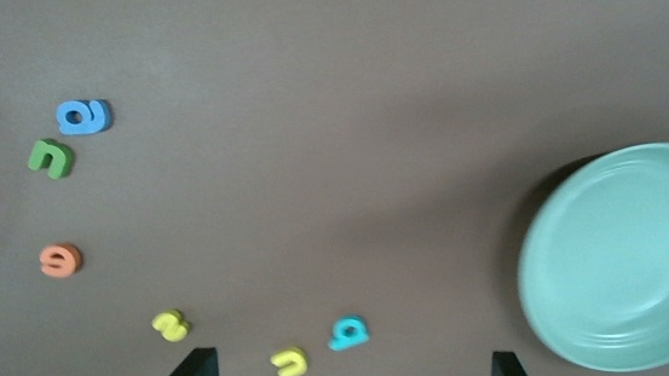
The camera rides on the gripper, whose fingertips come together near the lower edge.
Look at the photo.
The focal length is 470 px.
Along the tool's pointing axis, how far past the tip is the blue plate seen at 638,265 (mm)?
232

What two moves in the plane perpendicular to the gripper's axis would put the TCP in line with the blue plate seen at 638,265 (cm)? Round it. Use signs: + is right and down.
[+23, +3]

